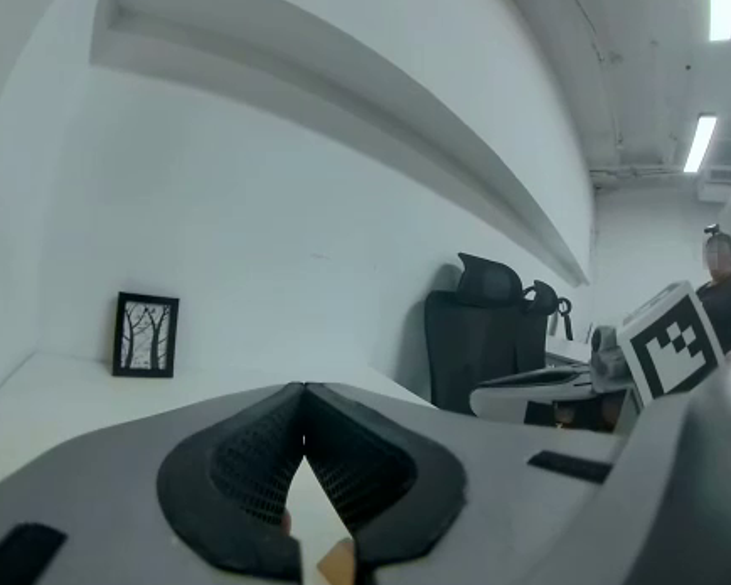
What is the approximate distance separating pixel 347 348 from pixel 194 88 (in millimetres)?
711

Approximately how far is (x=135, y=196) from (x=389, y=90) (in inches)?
24.54

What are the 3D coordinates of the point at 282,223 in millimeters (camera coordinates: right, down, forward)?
(-174, -146, 505)

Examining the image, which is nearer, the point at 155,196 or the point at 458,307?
the point at 155,196

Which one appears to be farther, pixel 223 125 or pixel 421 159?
pixel 421 159

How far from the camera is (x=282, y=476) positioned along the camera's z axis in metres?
0.09

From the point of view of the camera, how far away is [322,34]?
35.1cm

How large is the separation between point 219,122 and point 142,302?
38.2 centimetres

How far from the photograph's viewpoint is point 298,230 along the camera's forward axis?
53.4 cm

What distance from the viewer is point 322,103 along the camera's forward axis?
0.51 m

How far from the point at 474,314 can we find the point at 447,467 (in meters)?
0.92

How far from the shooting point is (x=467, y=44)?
2.023ft

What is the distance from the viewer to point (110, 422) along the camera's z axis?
0.22 meters

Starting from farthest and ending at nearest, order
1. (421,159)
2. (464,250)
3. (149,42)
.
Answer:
(464,250) → (421,159) → (149,42)

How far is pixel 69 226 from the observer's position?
0.779ft

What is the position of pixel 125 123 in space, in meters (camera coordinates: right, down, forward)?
(-0.410, -0.295, 0.259)

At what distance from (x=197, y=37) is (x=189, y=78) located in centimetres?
10.8

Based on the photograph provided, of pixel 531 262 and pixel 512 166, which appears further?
pixel 531 262

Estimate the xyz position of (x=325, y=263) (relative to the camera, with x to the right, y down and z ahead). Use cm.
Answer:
(-9.2, -6.7, 59.6)

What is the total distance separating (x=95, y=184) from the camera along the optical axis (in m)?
0.25

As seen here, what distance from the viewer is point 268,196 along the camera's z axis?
473mm

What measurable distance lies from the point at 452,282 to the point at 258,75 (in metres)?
0.90

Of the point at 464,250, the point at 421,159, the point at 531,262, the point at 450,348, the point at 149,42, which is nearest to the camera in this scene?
the point at 149,42
